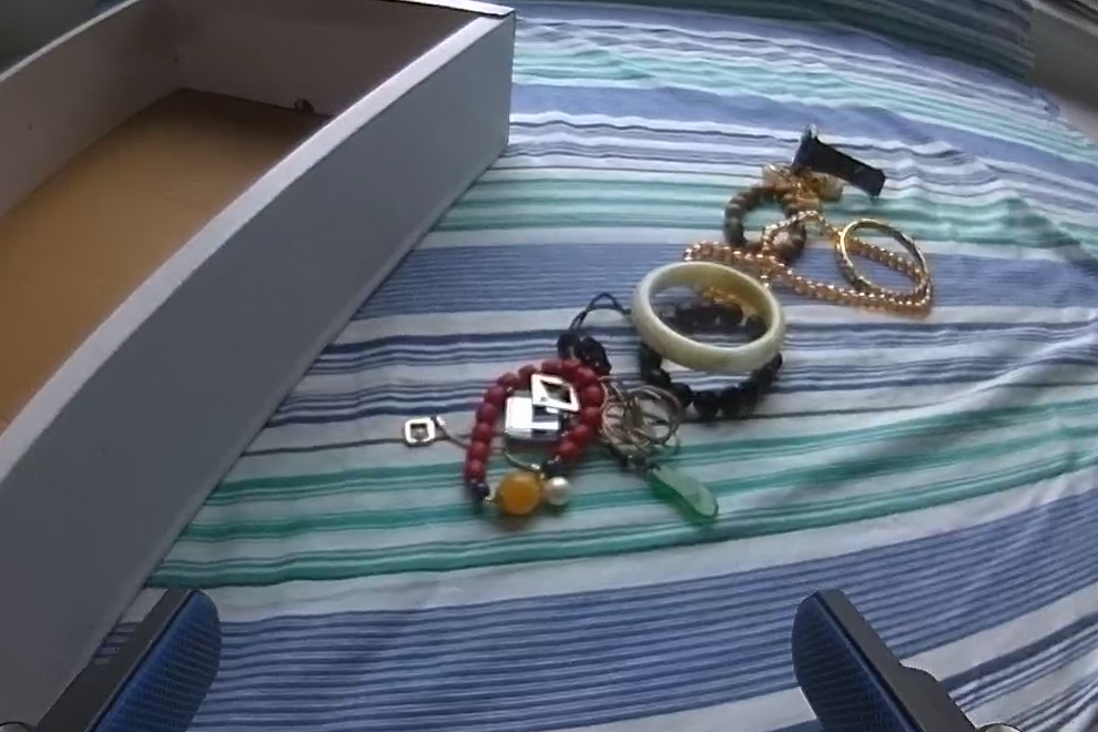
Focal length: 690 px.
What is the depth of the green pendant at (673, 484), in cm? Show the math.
Actual span ~ 3.6 cm
Edge pixels: (647, 468), (717, 511)
Span in pixels = sqrt((717 - 647)**2 + (511 - 468)**2) = 82 px
Depth = focal length * actual span / span in pixels = 690 * 3.6 / 82 = 30.3 cm
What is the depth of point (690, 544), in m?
0.270
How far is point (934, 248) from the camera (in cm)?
40.9
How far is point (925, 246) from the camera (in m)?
0.410
